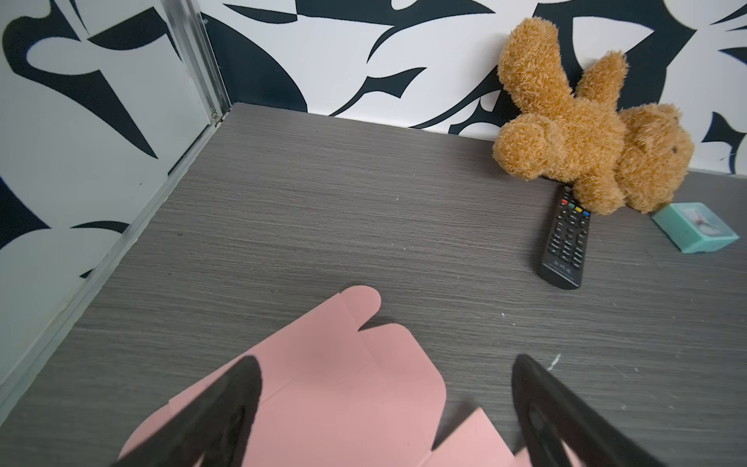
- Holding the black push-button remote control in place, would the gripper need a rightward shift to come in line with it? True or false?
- True.
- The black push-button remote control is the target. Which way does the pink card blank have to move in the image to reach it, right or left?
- Right.
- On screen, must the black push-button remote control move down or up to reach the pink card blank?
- Down.
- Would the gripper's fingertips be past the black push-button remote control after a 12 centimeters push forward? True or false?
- False.
